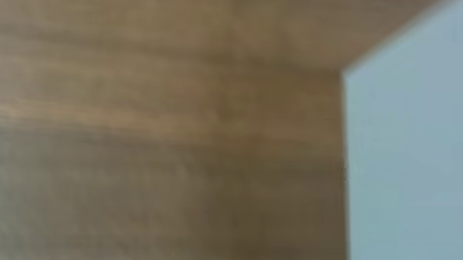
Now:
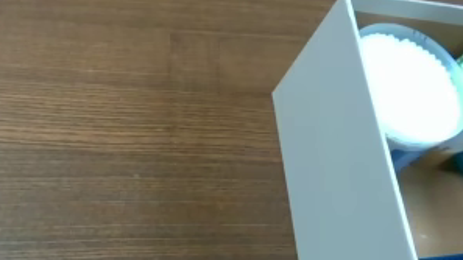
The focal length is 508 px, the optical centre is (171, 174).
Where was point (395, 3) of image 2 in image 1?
out of view
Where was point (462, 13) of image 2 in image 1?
out of view
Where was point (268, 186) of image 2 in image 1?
[327, 189]
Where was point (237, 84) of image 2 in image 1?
[305, 62]
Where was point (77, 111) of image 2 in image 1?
[118, 87]
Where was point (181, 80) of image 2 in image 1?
[241, 52]
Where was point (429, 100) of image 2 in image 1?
out of view
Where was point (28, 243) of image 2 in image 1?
[59, 245]
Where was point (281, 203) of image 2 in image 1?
[339, 211]
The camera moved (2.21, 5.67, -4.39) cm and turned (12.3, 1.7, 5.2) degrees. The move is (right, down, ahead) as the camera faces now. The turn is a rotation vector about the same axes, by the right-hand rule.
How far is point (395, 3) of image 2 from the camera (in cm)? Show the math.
In image 1: out of view, so can't triangulate
Depth by eye: about 29.0 cm
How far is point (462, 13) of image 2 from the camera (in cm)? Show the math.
In image 1: out of view, so can't triangulate
Depth by eye: about 30.0 cm
